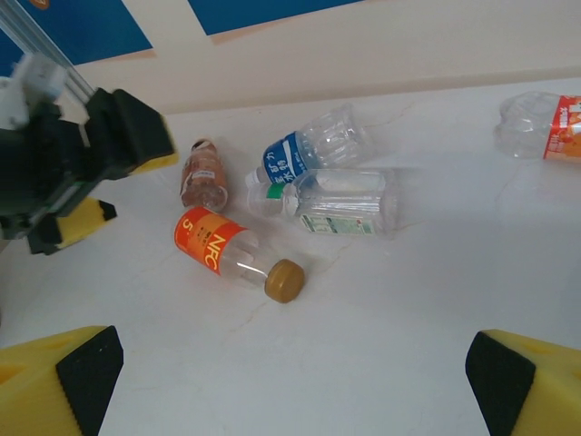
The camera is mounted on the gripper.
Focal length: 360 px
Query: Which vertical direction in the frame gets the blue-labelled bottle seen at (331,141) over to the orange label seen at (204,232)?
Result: down
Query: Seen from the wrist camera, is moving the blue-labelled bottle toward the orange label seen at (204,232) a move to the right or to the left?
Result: left
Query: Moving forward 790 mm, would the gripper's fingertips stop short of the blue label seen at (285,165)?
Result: no
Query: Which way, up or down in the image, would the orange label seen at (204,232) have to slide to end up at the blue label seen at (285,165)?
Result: up
